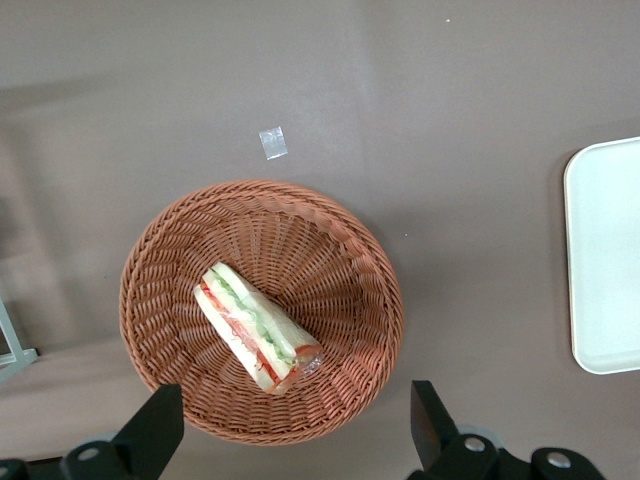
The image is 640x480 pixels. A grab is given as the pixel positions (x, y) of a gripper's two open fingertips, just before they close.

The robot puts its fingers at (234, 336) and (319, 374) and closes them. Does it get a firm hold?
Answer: No

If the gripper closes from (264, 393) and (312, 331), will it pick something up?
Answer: Yes

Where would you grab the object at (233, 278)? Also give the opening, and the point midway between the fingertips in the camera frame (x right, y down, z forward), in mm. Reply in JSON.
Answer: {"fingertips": [[259, 393], [296, 316]], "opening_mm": 85, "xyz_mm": [-41, 100, 353]}

